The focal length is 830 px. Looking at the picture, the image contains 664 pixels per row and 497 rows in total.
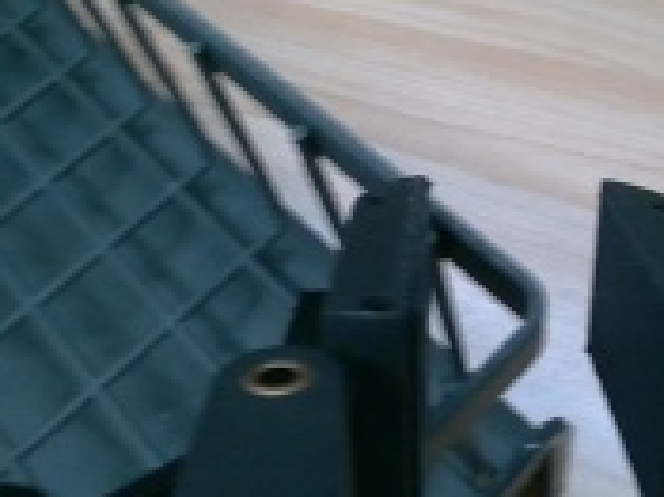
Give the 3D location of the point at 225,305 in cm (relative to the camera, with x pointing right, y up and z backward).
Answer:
(-2.7, -1.5, -22.2)

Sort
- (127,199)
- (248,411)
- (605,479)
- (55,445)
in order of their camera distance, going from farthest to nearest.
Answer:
1. (127,199)
2. (55,445)
3. (605,479)
4. (248,411)

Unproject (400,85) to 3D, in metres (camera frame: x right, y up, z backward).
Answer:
(0.021, 0.050, -0.251)

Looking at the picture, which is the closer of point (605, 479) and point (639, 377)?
point (639, 377)

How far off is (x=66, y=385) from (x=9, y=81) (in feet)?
0.341

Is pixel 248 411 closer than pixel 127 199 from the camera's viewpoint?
Yes

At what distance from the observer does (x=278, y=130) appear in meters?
0.254

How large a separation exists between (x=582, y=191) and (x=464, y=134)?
0.128ft

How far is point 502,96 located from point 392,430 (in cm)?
17.9

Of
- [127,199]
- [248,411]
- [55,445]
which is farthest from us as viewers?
[127,199]

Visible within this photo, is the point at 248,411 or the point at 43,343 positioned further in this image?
the point at 43,343

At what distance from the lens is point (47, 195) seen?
251mm

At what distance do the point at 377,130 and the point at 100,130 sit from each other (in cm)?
8.2

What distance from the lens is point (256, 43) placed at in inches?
10.82

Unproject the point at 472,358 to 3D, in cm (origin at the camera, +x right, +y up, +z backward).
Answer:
(3.5, -2.7, -20.2)

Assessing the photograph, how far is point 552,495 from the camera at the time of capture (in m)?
0.180

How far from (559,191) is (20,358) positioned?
5.90 inches

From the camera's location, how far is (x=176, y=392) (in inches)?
8.42

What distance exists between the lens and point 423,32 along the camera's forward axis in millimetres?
261

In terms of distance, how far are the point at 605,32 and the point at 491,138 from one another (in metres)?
0.052

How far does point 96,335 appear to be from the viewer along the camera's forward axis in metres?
0.226

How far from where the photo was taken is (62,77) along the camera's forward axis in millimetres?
261

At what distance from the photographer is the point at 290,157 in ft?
0.810
